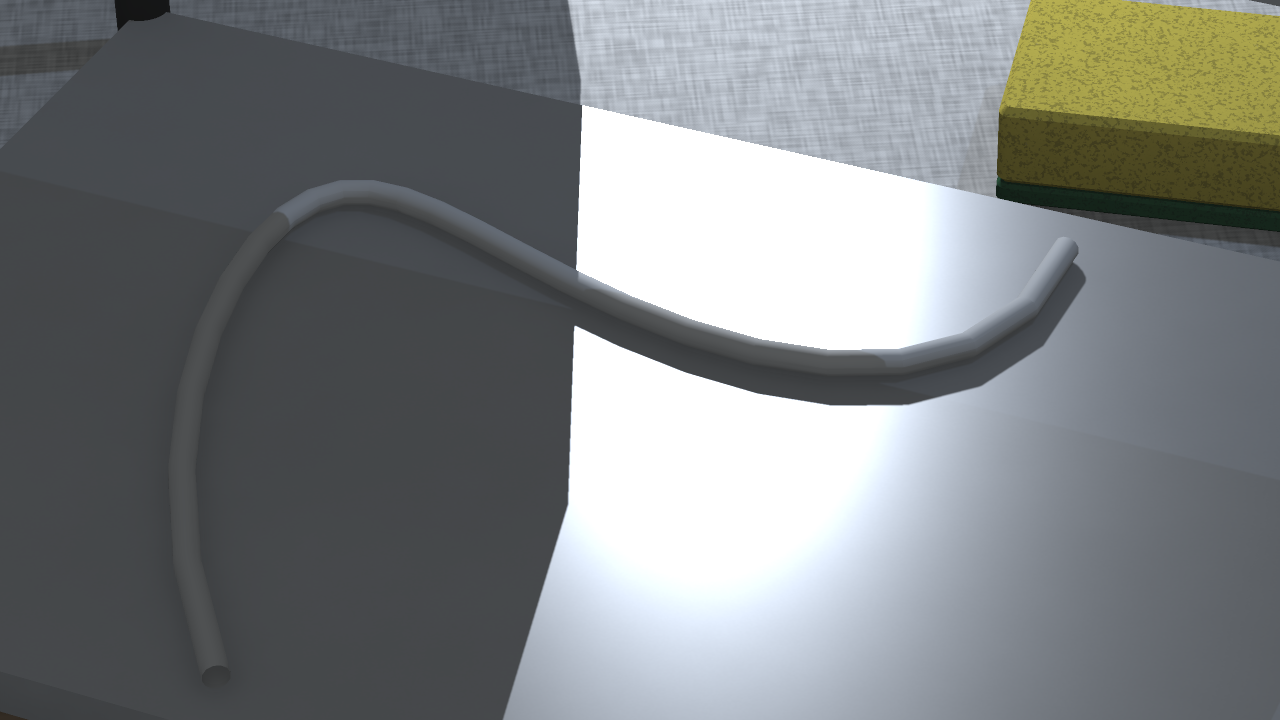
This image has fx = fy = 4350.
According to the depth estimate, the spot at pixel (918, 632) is 40 inches from the camera.
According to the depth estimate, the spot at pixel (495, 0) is 50 inches from the camera.
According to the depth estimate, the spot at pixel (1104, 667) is 40 inches from the camera.
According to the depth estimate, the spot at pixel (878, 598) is 40 inches from the camera.
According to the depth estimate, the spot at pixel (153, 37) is 49 inches from the camera.
